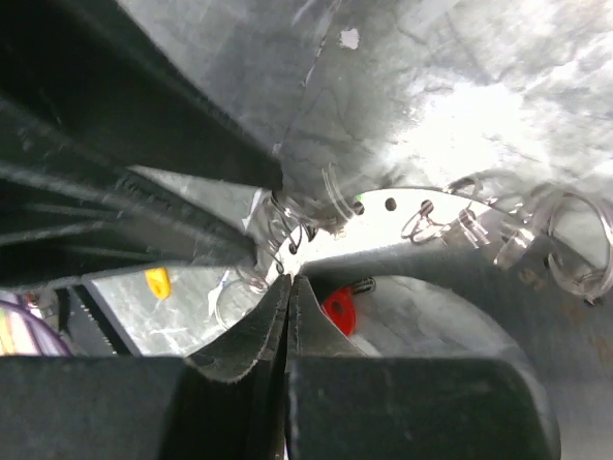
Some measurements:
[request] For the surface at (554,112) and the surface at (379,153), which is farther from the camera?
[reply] surface at (379,153)
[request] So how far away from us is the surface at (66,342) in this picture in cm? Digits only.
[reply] 38.1
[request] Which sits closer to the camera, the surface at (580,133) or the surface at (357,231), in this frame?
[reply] surface at (580,133)
